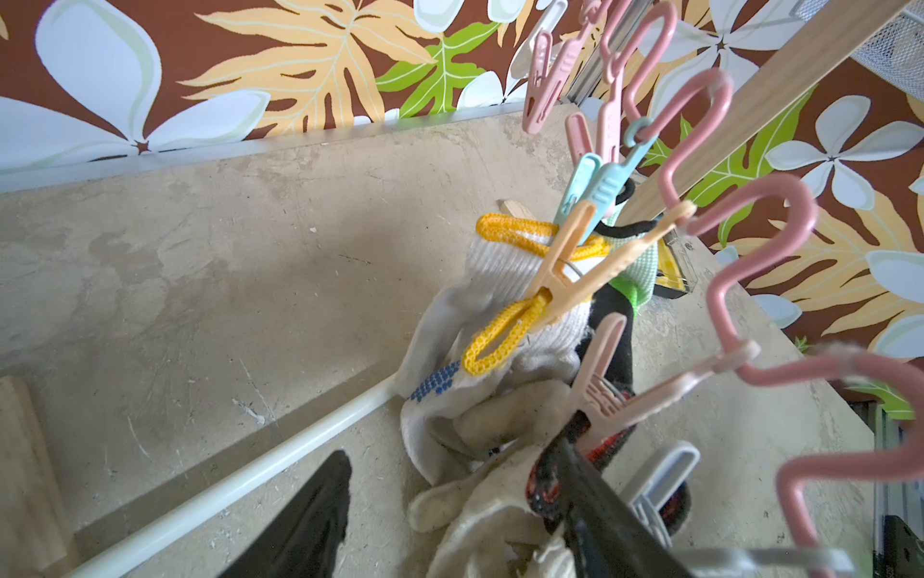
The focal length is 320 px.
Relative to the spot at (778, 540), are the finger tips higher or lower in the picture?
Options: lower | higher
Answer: higher
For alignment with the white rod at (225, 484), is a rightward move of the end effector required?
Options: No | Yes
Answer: No
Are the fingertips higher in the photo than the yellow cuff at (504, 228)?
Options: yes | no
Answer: no
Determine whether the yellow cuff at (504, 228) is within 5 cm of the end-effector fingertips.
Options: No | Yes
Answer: No
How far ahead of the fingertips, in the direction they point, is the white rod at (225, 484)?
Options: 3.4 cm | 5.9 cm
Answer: 5.9 cm
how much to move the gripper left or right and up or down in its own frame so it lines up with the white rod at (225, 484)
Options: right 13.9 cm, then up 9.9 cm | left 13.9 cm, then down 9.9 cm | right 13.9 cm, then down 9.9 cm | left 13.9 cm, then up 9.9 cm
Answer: left 13.9 cm, then down 9.9 cm
